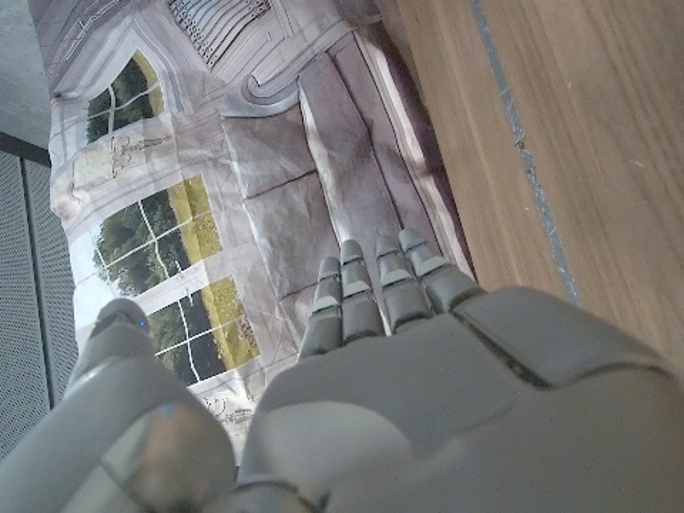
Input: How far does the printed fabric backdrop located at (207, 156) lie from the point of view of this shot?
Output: 62.0 centimeters
